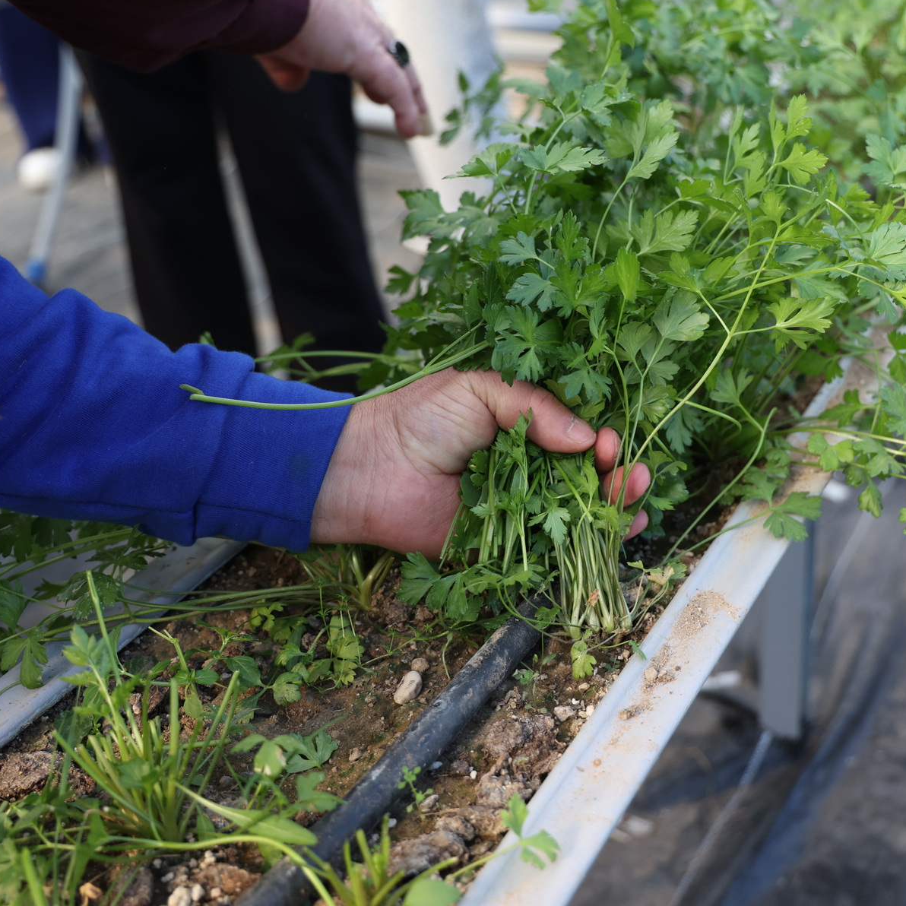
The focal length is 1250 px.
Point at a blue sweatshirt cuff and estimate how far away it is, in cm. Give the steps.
Position in the image: (269, 464)
Endpoints: (239, 539), (302, 384)
Apparent size = √((302 - 239)² + (539 - 384)²) = 167 px
Actual size ≈ 8.5 cm
Depth = focal length × actual size / apparent size = 1250 × 8.5 / 167 = 63.6 cm
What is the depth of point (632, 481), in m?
0.65
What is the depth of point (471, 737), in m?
0.60
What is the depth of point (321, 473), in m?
0.64
